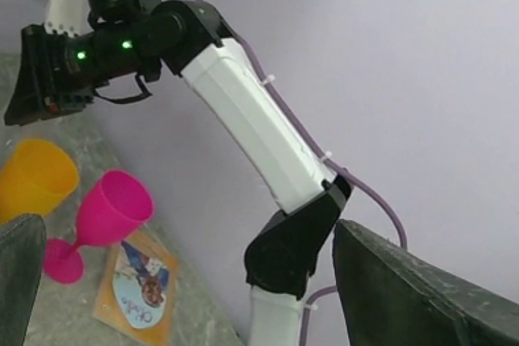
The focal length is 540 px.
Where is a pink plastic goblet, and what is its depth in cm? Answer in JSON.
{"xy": [104, 218], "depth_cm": 67.0}
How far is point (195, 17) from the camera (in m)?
0.509
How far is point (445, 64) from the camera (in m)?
0.766
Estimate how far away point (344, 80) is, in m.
0.838
